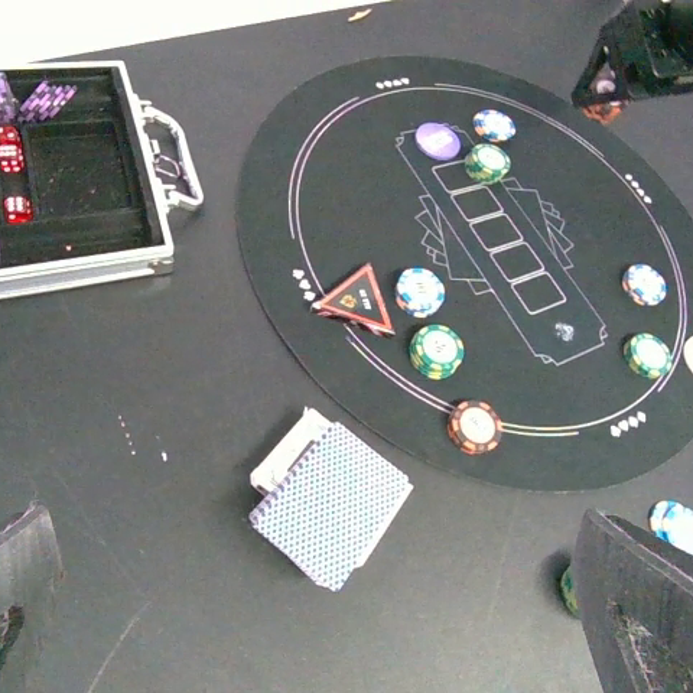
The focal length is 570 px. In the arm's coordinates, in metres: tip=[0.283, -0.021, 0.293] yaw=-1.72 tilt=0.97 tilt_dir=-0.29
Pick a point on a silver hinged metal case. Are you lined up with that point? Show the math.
Silver hinged metal case: pixel (103, 194)
Spot straight below the gripper: (224, 630)
Offset right in the picture ≈ -0.125 m
Offset up in the picture ≈ 0.313 m
Picture right, in the arm's axes = (cos(yaw), sin(yaw)) = (cos(-1.72), sin(-1.72)) = (-0.149, -0.989)
Picture up, in the arm's axes = (-sin(yaw), cos(yaw)) = (0.989, -0.149)
Move = offset right × picture right + offset up × picture up = -0.125 × (-0.149, -0.989) + 0.313 × (0.989, -0.149) = (0.328, 0.077) m
New position = tip + move = (0.283, -0.021) + (0.328, 0.077) = (0.611, 0.056) m
Length of the move = √(0.328² + 0.077²) = 0.337 m
Lined up (within 0.02 m)? 0.337 ≥ 0.02, so no
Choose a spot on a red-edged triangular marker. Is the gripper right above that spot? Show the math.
Red-edged triangular marker: pixel (357, 302)
Spot straight below the gripper: (224, 630)
Offset right in the picture ≈ 0.084 m
Offset up in the picture ≈ 0.237 m
Picture right, in the arm's axes = (cos(yaw), sin(yaw)) = (cos(-1.72), sin(-1.72)) = (-0.149, -0.989)
Picture up, in the arm's axes = (-sin(yaw), cos(yaw)) = (0.989, -0.149)
Move = offset right × picture right + offset up × picture up = 0.084 × (-0.149, -0.989) + 0.237 × (0.989, -0.149) = (0.222, -0.118) m
New position = tip + move = (0.283, -0.021) + (0.222, -0.118) = (0.505, -0.139) m
Length of the move = √(0.222² + (-0.118)²) = 0.251 m
Lined up (within 0.02 m)? 0.251 ≥ 0.02, so no
